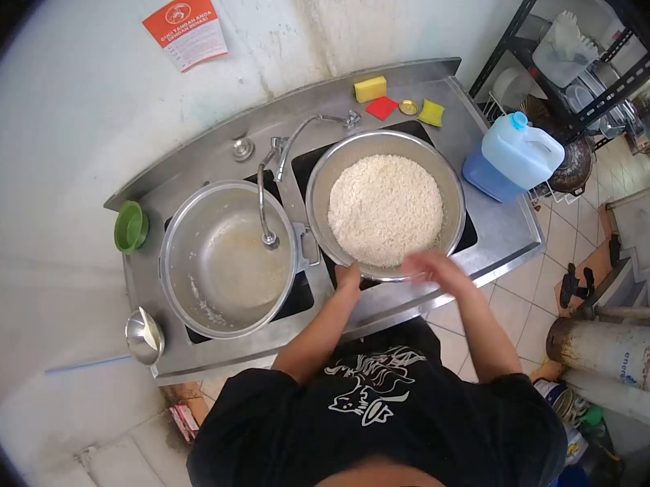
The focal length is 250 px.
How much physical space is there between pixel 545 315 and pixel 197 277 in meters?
2.26

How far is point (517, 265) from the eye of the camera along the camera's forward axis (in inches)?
25.11

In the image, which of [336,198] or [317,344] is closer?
[317,344]

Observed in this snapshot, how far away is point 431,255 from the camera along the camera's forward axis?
45.3 centimetres

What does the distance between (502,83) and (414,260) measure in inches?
32.80

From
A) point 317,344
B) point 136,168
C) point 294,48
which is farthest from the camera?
point 136,168

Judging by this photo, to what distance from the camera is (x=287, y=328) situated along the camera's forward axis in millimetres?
656

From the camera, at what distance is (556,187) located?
63.3 cm

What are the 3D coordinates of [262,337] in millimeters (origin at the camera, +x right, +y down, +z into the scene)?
(-179, 262, 656)

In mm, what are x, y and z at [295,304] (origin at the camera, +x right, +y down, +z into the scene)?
(-83, 173, 691)

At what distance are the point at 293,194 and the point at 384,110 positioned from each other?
0.43 metres

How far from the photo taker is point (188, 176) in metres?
0.80

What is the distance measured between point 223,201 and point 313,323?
587mm

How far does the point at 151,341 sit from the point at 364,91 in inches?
45.02

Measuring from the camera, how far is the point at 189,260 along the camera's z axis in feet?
2.75

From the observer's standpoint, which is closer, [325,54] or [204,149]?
[325,54]

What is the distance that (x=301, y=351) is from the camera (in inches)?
17.83

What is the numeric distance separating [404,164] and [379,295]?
1.466 ft

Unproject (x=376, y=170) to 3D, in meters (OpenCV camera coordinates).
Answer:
(0.172, -0.246, 0.802)

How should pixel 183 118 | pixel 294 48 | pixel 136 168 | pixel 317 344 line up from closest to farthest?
pixel 317 344 < pixel 294 48 < pixel 183 118 < pixel 136 168

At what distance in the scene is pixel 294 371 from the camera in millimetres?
431

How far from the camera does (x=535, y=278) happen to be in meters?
1.33

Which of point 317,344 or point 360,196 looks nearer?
point 317,344
